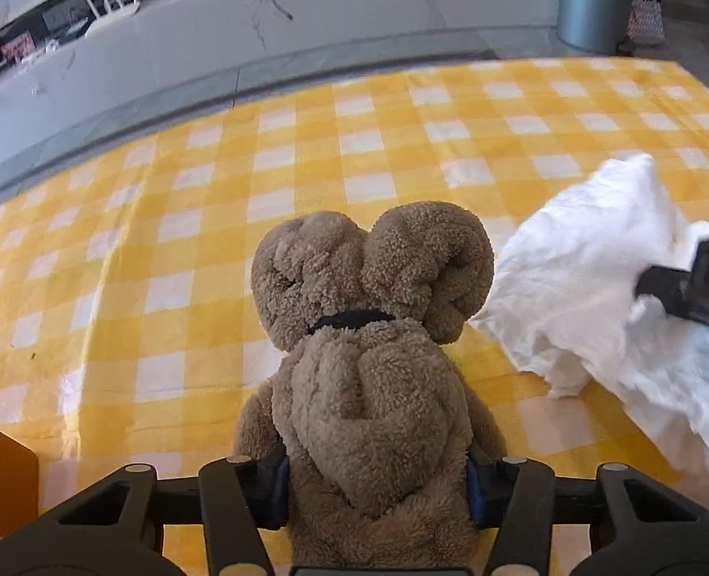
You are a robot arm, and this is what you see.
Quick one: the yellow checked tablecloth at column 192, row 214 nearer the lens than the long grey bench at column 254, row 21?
Yes.
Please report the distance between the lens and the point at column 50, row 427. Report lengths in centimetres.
Approx. 18.3 cm.
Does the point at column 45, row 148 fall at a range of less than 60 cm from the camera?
No.
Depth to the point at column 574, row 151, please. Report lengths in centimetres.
Approx. 25.4 cm.
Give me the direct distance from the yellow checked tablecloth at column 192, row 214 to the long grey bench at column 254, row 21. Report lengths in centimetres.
Approx. 132.4 cm.
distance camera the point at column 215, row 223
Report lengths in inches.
Approx. 9.8 in.
